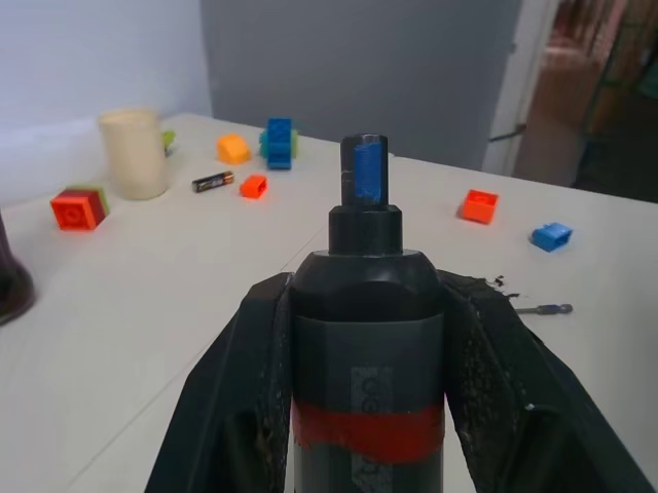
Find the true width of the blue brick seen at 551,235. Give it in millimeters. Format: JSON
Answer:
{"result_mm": 34}
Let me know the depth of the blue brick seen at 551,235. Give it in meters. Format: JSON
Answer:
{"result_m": 0.367}
